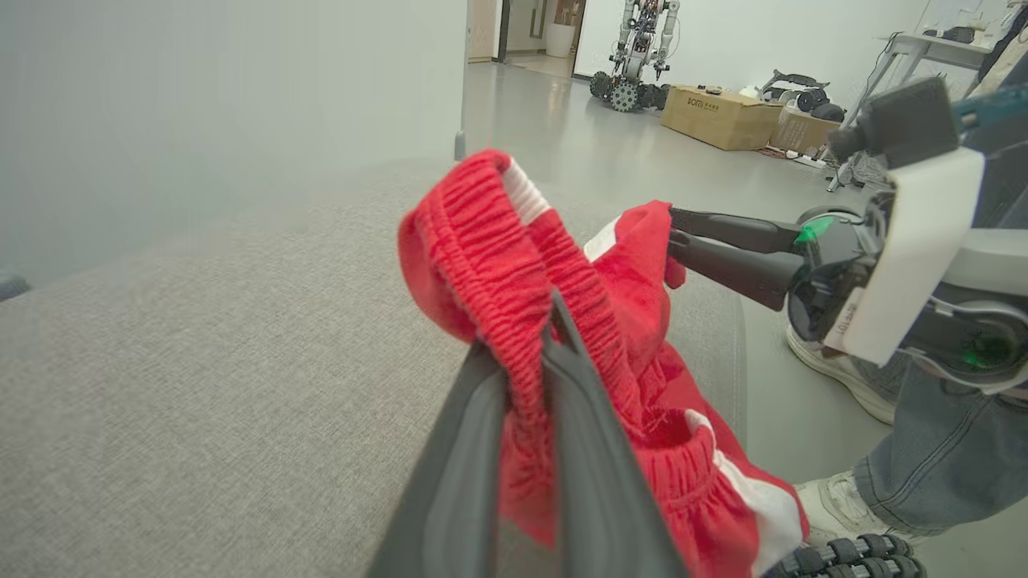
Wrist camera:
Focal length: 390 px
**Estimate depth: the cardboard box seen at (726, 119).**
2.18 meters

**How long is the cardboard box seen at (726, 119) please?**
0.64 meters

